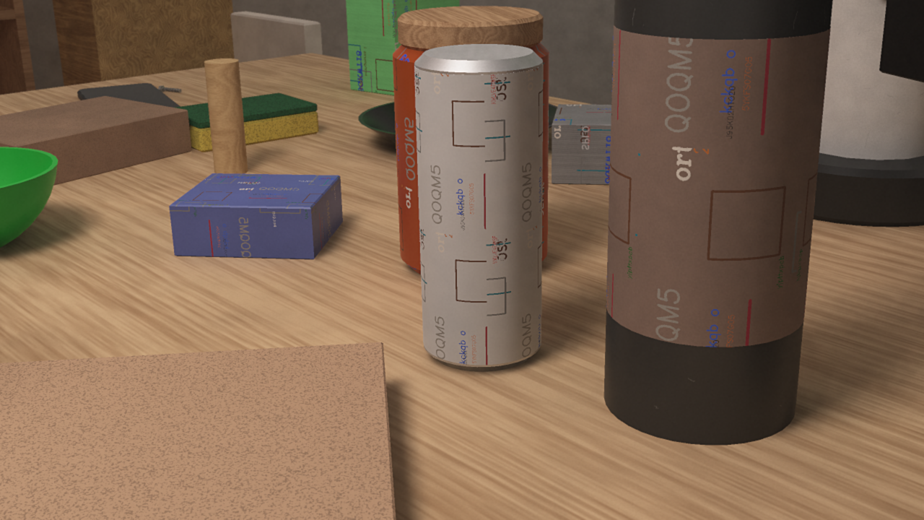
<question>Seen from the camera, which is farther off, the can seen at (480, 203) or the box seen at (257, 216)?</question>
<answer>Looking at the can seen at (480, 203) and the box seen at (257, 216), the one further back is the box.</answer>
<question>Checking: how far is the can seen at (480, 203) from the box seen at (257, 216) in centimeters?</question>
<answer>The Euclidean distance from the can seen at (480, 203) to the box seen at (257, 216) measures 20.7 cm.</answer>
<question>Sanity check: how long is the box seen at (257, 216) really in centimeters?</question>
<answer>The estimated length of the box seen at (257, 216) is 10.4 cm.</answer>
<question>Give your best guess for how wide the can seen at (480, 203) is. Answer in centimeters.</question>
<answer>The estimated width of the can seen at (480, 203) is 5.2 cm.</answer>
